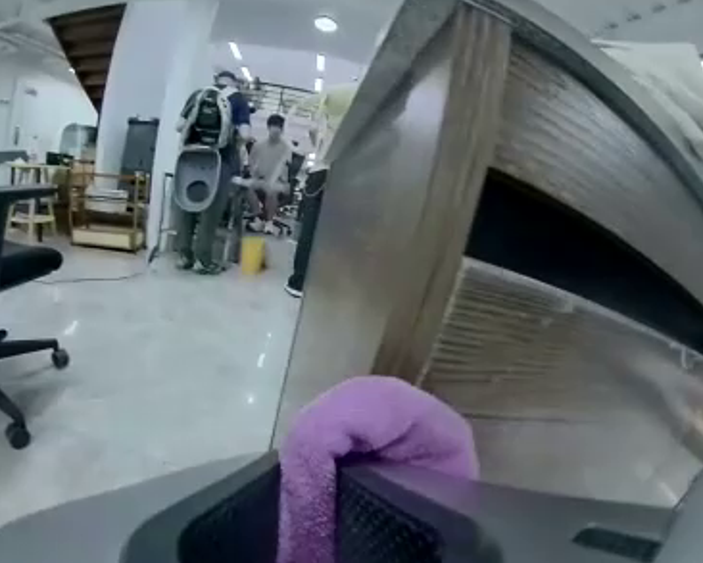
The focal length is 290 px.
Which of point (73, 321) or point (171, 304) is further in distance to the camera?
point (171, 304)

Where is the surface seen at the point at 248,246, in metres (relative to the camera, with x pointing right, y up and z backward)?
(-0.875, 0.312, -2.396)

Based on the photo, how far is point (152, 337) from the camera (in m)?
1.06

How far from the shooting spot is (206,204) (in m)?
1.83

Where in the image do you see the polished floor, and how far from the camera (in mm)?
(154, 360), 925 mm

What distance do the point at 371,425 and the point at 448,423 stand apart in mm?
33

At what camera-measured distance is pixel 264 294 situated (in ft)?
6.49

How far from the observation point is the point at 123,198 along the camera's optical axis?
2.29m

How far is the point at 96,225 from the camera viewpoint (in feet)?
6.93

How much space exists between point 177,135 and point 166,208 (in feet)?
2.18

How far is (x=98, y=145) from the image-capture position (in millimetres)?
2204

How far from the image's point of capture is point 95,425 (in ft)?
1.80

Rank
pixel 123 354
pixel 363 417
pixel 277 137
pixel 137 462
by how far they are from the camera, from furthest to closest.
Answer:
pixel 277 137, pixel 123 354, pixel 137 462, pixel 363 417

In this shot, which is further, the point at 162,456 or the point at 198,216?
the point at 198,216

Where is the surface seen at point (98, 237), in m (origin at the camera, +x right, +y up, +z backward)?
(-2.184, 0.452, -1.967)

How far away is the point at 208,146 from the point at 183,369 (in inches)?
60.16

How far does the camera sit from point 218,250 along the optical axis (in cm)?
234.3

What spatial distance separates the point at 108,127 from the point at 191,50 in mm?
1201
